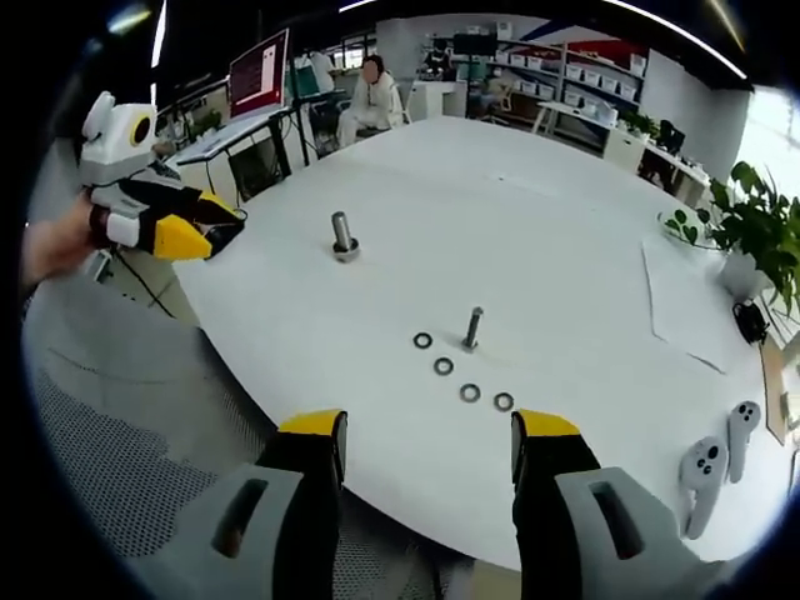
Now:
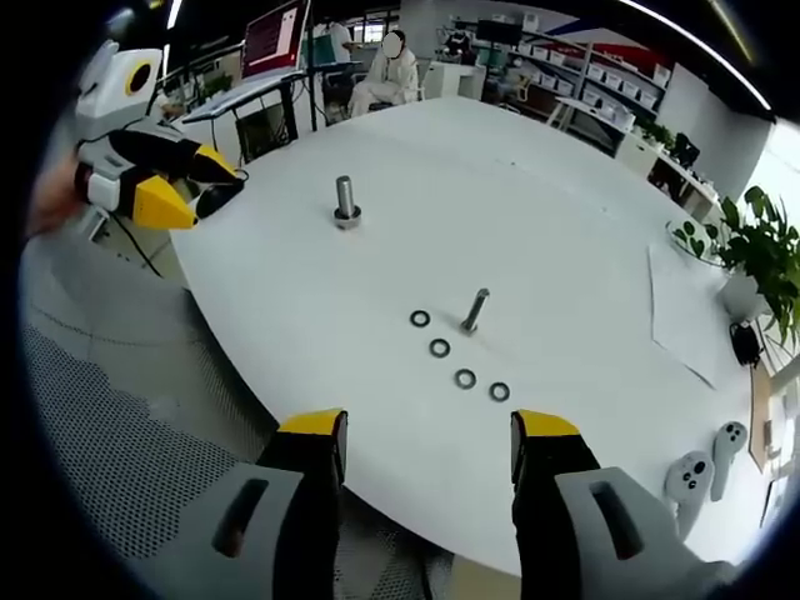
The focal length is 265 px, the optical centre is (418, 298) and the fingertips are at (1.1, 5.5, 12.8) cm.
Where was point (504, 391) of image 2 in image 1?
[508, 401]
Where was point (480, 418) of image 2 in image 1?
[485, 428]
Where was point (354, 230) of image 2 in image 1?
[353, 262]
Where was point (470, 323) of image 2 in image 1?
[470, 340]
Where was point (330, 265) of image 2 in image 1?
[333, 297]
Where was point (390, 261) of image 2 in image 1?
[389, 289]
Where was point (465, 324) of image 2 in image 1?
[465, 341]
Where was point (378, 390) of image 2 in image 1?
[386, 409]
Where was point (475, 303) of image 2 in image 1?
[471, 321]
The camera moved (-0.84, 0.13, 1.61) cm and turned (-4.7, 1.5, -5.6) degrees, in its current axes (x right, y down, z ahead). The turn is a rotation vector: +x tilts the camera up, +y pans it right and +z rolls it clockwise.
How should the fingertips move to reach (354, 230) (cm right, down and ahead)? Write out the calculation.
Match in image 1: (353, 262)
Lens distortion: small
With the camera's turn undone = (353, 262) rotated by (4.7, -1.5, 5.6) degrees = (350, 233)
Shift in x = 350 − 354 = -4 px, too small to triangulate
Estimated depth ≈ 32.5 cm
Right of the camera ≈ -8.2 cm
Down from the camera ≈ -8.7 cm
From the fingertips = (right, down, depth) − fingertips = (-8.2, -8.7, 32.5) − (1.1, 5.5, 12.8) = (-9.3, -14.2, 19.7) cm
Between the fingers? no
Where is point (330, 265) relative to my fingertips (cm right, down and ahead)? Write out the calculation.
Match in image 1: (333, 297)
Lens distortion: small
With the camera's turn undone = (333, 297) rotated by (4.7, -1.5, 5.6) degrees = (326, 266)
Shift in x = 326 − 330 = -4 px, too small to triangulate
Estimated depth ≈ 28.9 cm
Right of the camera ≈ -10.0 cm
Down from the camera ≈ -3.7 cm
From the fingertips = (right, down, depth) − fingertips = (-10.0, -3.7, 28.9) − (1.1, 5.5, 12.8) = (-11.1, -9.2, 16.1) cm
Between the fingers? no
